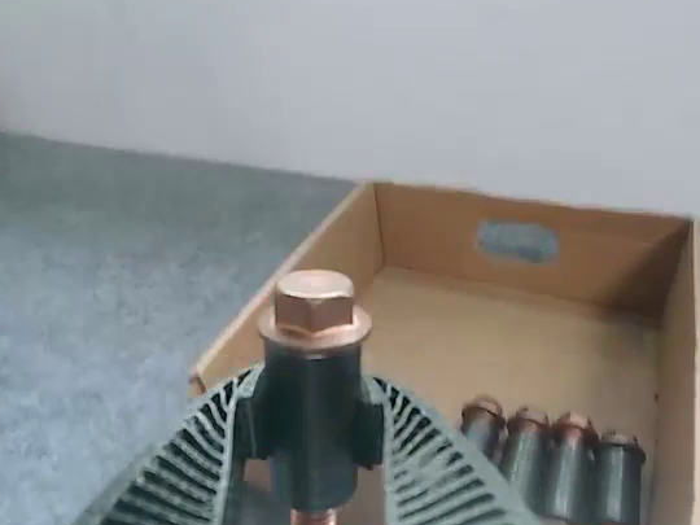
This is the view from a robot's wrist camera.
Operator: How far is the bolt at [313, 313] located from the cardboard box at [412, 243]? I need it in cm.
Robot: Going straight from the bolt at [313, 313] to the cardboard box at [412, 243] covers 28 centimeters.
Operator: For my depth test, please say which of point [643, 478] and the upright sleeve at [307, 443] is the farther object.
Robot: Comparing how far point [643, 478] and the upright sleeve at [307, 443] are from the camera, the farther is point [643, 478].
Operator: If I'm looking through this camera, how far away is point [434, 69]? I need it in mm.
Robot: Point [434, 69] has a depth from the camera of 427 millimeters.
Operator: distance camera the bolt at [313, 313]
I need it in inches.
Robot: The distance from the camera to the bolt at [313, 313] is 4 inches.
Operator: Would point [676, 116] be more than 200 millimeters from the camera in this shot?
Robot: yes
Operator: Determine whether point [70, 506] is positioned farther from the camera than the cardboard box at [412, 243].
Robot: no
